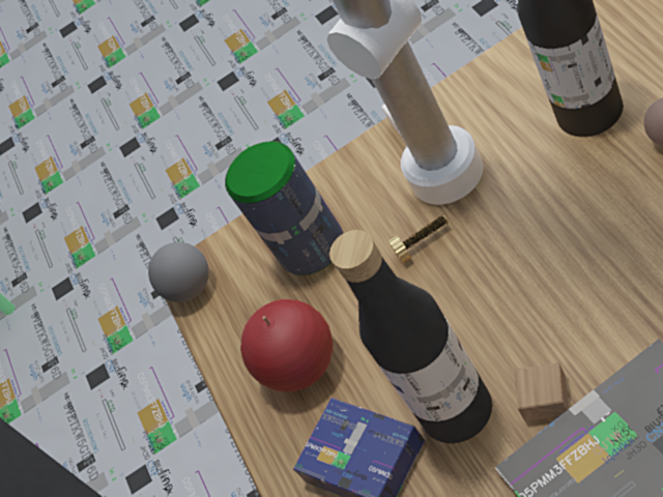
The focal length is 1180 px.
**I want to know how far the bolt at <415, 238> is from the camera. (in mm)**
1037 millimetres

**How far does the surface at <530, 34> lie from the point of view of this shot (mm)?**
964 millimetres

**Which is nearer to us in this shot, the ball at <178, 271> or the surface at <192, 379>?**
the ball at <178, 271>

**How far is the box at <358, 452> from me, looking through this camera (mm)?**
923 millimetres

